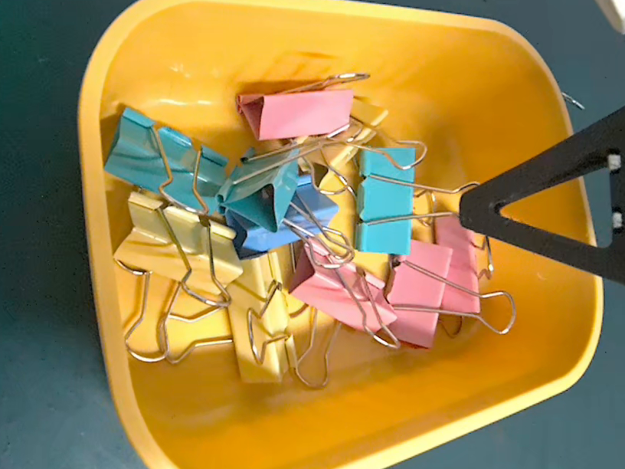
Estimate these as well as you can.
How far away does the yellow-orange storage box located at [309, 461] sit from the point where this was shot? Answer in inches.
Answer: The yellow-orange storage box located at [309, 461] has a depth from the camera of 7.1 inches.
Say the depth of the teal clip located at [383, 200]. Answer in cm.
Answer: The z-distance from the camera to the teal clip located at [383, 200] is 25.7 centimeters.
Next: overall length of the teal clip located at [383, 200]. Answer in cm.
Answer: The maximum extent of the teal clip located at [383, 200] is roughly 5.0 centimeters.
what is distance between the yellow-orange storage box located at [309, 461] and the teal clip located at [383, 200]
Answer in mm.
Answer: Measured point to point, the yellow-orange storage box located at [309, 461] and the teal clip located at [383, 200] are 128 millimeters apart.
